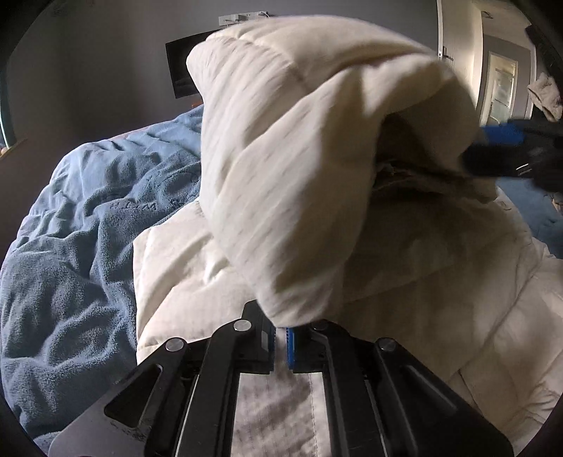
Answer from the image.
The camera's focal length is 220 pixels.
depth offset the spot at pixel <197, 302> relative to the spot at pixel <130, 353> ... -2.1 cm
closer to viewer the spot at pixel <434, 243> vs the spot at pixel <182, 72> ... the spot at pixel <434, 243>
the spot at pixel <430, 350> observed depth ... 9.5 cm
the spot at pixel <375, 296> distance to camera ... 11.4 cm
